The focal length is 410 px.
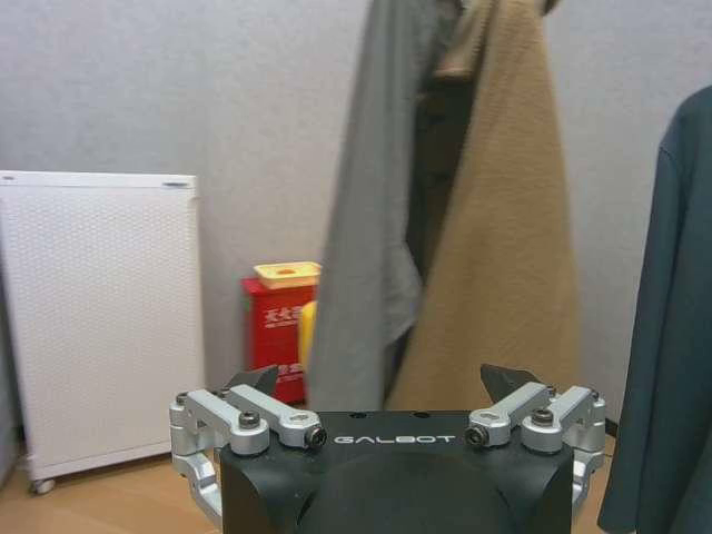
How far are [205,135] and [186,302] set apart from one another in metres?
0.56

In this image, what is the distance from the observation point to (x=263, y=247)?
1.49 meters

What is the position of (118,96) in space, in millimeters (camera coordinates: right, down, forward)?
(-705, -516, 1229)

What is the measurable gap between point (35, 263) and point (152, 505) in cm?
76.0

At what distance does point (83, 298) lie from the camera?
1.11m

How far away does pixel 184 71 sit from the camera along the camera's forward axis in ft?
4.22

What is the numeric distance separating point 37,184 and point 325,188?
91.0cm

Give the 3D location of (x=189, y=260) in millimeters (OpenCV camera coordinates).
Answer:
(-474, -8, 1209)

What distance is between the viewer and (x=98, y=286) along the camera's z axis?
1121 millimetres

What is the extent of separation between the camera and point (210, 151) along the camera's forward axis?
1358 millimetres

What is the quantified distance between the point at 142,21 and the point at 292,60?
47.3 cm

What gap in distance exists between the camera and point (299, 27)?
140.8 centimetres

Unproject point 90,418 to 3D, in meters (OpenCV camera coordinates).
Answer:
(-0.769, 0.466, 1.194)

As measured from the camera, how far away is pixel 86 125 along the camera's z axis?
1211mm

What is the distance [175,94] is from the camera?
50.68 inches

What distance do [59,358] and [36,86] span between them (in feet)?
2.58

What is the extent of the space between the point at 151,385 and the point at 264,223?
65.2 centimetres

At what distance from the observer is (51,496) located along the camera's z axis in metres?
1.17
